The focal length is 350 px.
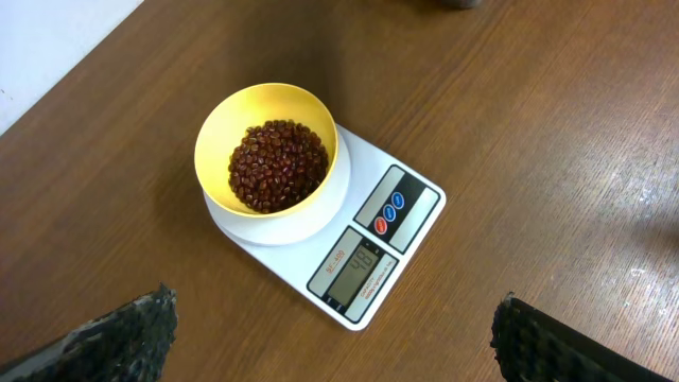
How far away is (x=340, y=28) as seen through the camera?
420mm

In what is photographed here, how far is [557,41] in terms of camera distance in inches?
15.08

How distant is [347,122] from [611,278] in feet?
0.942

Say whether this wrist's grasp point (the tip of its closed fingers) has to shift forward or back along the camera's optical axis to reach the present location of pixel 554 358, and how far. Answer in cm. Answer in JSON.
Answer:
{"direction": "back", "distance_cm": 2.1}

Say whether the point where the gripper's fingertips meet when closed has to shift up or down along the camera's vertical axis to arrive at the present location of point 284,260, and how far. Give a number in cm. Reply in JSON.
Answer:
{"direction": "down", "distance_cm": 2.8}

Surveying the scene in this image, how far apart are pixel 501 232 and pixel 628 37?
272 mm

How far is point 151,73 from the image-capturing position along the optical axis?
42.7cm

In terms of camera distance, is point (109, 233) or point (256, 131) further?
point (109, 233)

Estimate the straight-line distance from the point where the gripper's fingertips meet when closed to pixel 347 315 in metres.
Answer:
0.215

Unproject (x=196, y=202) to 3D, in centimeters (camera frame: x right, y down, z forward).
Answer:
(-15.2, 1.1, 36.4)

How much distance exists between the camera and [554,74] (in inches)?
14.58

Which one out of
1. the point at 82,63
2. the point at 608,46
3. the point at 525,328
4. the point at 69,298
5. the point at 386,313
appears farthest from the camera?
the point at 82,63

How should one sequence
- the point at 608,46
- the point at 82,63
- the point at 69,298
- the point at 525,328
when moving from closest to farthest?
the point at 525,328 < the point at 69,298 < the point at 608,46 < the point at 82,63

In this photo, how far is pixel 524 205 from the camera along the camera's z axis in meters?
0.329

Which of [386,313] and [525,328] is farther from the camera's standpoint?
[386,313]

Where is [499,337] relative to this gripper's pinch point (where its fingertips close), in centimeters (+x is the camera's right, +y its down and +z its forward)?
(4.7, 0.8, 0.4)

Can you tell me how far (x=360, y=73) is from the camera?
1.297 feet

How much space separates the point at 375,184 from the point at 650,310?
25.8 cm

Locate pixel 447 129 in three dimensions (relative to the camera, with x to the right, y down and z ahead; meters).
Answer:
(0.112, -0.065, 0.362)

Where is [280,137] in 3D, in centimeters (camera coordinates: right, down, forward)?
(-5.6, -5.1, 32.3)

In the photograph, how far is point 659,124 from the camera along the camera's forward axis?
34.1cm

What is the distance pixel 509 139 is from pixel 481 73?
0.084m

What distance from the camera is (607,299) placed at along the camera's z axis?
296mm

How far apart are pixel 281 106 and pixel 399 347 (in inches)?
9.45

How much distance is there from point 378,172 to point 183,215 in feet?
0.683

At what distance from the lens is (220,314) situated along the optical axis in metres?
0.324

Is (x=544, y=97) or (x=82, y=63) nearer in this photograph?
(x=544, y=97)
